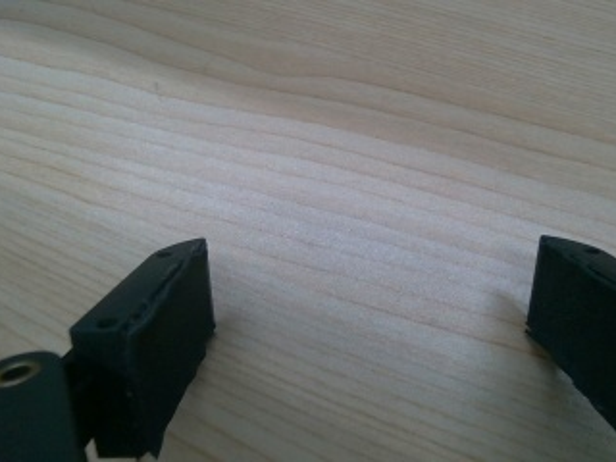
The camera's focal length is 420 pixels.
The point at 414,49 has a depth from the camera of 152 millimetres.
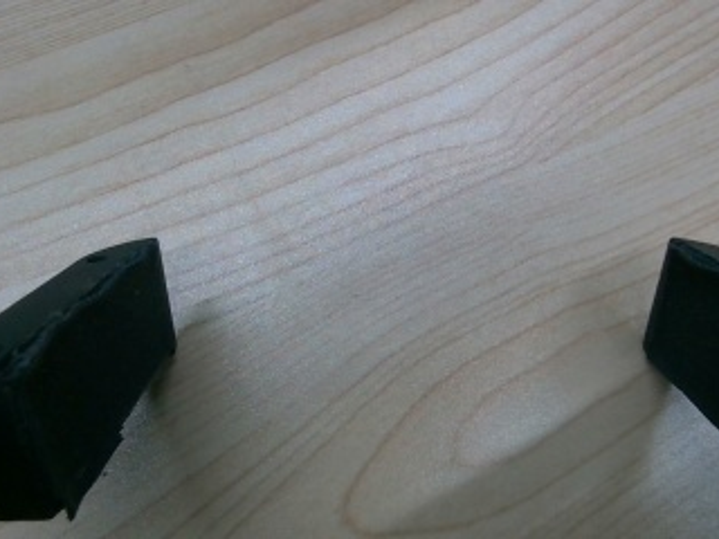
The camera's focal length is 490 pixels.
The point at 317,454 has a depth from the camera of 92 millimetres.
